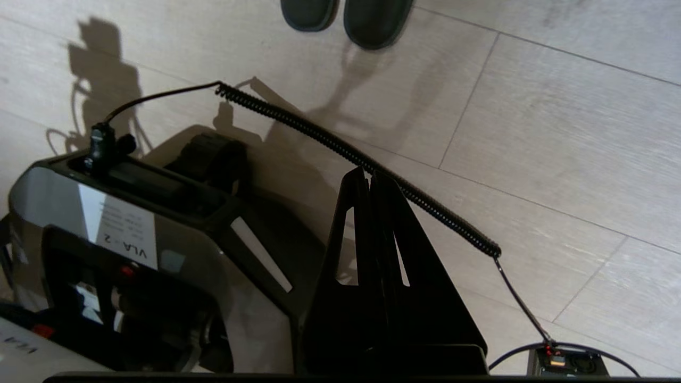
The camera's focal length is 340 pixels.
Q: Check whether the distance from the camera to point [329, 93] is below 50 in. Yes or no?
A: yes
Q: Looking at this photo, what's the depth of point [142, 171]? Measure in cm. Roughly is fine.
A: 44 cm or so.
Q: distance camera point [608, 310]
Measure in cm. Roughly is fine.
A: Approximately 54 cm.
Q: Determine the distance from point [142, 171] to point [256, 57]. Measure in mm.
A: About 232 mm.
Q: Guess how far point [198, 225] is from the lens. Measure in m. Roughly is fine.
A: Approximately 0.38 m.
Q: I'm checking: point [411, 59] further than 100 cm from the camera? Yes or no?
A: no
